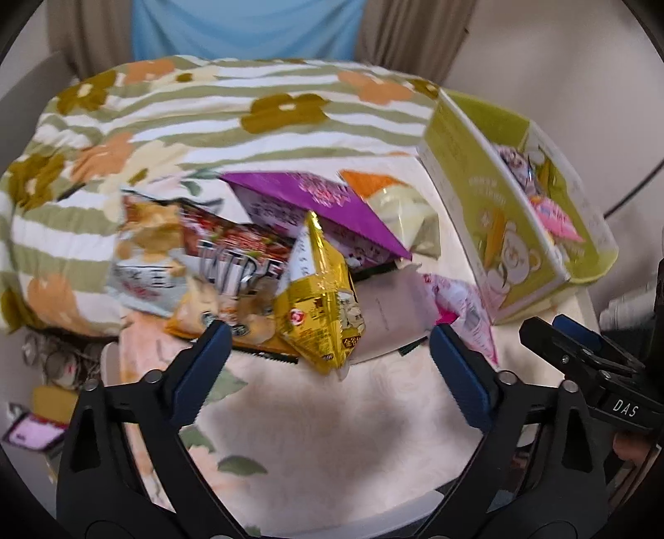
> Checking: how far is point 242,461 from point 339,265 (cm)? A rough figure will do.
19 cm
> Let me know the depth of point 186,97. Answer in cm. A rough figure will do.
Close to 64 cm.
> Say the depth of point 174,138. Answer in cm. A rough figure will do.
Looks like 57 cm.
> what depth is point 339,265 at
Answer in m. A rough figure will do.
Depth: 0.15 m.
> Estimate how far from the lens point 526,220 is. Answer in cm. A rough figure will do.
It's roughly 19 cm from the lens.
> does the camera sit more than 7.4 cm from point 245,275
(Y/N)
Y
